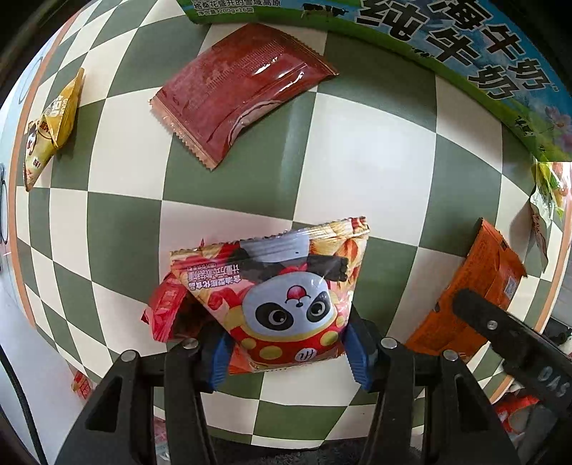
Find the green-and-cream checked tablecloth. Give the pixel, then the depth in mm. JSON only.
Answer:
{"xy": [358, 142], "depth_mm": 104}

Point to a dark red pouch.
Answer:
(239, 89)

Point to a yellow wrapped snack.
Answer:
(52, 121)

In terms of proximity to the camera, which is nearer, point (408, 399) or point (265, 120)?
point (408, 399)

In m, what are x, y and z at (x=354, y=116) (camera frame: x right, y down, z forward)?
(0.037, -0.069, 0.101)

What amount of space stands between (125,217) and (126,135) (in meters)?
0.053

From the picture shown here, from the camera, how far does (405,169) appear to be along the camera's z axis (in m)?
0.108

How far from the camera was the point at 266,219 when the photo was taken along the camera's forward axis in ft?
0.371

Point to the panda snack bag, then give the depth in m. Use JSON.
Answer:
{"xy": [286, 296], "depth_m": 0.079}

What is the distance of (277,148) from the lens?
10.5cm

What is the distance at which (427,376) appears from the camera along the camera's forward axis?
0.061m

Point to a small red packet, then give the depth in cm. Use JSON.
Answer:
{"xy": [162, 304], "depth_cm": 8.4}

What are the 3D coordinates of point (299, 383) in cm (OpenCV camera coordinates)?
(0.9, 10.2, 13.9)

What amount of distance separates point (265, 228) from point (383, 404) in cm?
9.5

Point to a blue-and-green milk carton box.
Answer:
(447, 39)

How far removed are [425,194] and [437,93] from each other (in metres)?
0.076

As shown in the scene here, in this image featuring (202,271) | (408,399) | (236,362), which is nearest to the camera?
(408,399)

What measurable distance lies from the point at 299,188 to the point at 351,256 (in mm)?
47

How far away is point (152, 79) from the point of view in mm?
91

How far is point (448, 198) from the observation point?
0.111 meters

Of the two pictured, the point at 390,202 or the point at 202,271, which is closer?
the point at 202,271

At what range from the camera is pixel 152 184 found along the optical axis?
0.352ft

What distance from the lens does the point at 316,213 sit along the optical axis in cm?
11.2
